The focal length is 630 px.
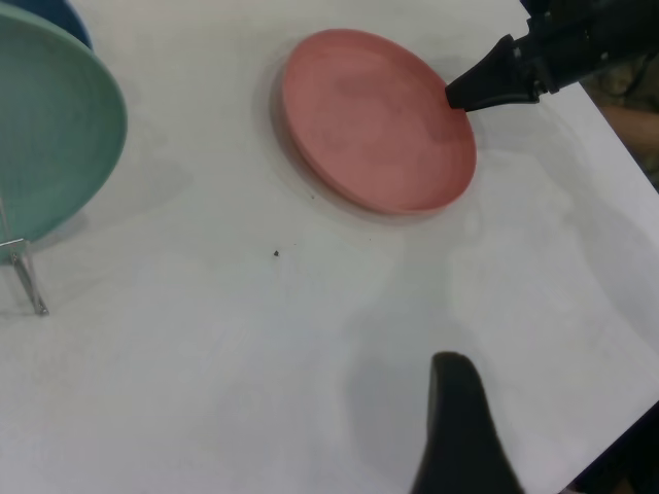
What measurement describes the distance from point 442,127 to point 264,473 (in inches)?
14.99

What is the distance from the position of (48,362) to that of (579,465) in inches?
16.15

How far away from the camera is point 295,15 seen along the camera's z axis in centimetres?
61.5

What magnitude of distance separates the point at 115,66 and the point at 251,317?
22.7 cm

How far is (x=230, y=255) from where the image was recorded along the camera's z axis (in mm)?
463

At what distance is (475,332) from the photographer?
1.753 ft

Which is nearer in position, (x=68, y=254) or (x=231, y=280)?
(x=68, y=254)

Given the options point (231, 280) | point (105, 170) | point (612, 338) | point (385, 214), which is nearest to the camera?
point (105, 170)

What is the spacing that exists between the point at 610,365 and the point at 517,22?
44.9cm

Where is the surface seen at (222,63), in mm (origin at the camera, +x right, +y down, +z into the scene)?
(-98, -165, 546)

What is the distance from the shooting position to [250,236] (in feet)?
1.571

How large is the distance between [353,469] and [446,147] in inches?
12.90

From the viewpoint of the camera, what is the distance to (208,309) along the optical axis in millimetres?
437

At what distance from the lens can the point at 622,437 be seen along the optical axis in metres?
0.593

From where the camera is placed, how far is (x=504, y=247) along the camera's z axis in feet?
1.965

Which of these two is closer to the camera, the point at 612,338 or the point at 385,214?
the point at 385,214

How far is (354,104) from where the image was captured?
23.33 inches

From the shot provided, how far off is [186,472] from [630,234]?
0.549 m

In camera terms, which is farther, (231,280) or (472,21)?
(472,21)

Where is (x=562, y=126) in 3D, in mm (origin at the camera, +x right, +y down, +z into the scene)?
(263, -150, 740)

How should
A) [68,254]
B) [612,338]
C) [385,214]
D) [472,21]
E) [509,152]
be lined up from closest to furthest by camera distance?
[68,254]
[385,214]
[612,338]
[509,152]
[472,21]

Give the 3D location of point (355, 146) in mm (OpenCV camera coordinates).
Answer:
(17, -97, 568)

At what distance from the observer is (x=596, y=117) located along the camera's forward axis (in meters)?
0.784
